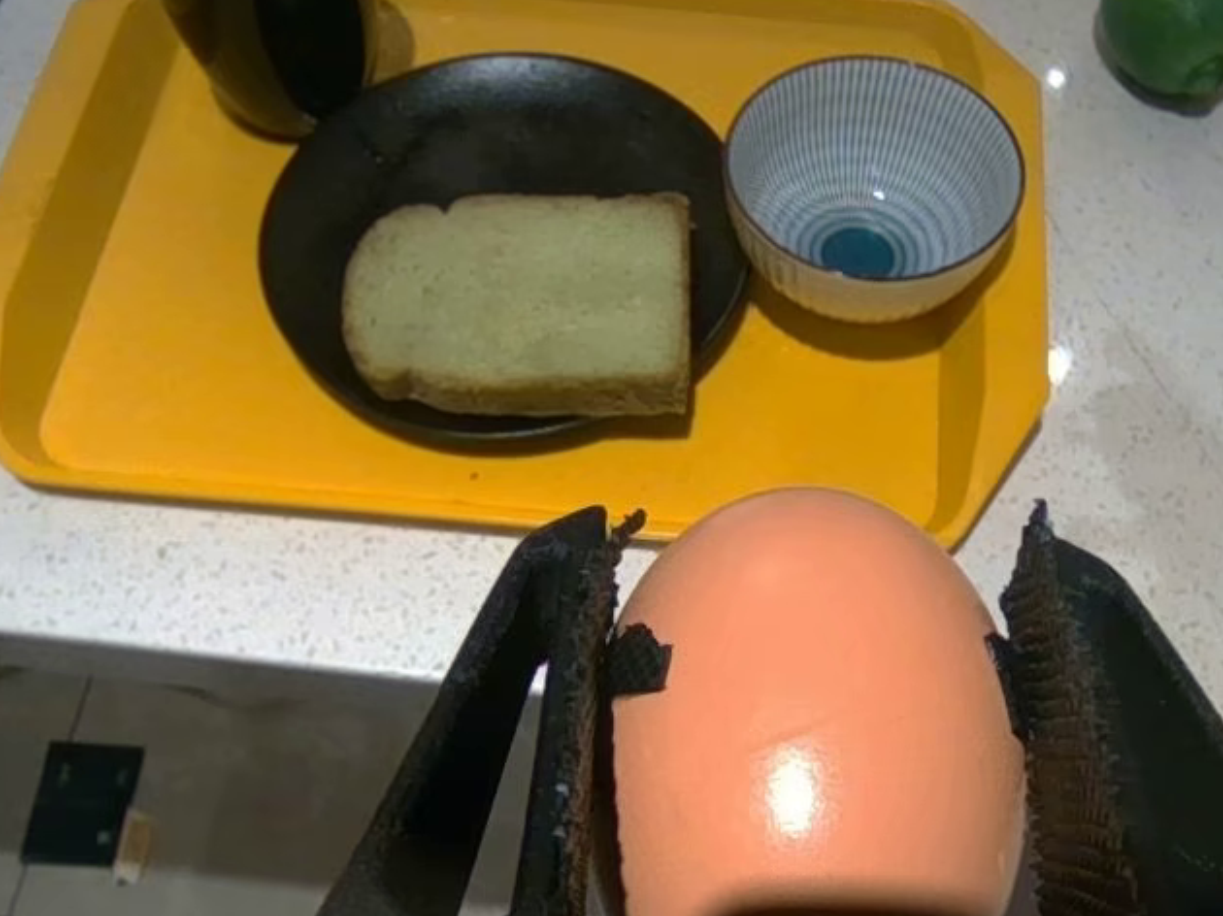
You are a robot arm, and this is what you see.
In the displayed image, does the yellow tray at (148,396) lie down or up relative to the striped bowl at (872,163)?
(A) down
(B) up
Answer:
(A) down
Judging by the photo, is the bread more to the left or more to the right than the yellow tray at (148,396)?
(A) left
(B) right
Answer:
(B) right
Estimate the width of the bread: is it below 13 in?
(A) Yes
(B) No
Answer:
(A) Yes
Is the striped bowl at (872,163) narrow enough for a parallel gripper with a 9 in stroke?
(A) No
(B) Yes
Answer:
(B) Yes
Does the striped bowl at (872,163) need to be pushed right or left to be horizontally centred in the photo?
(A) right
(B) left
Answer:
(B) left
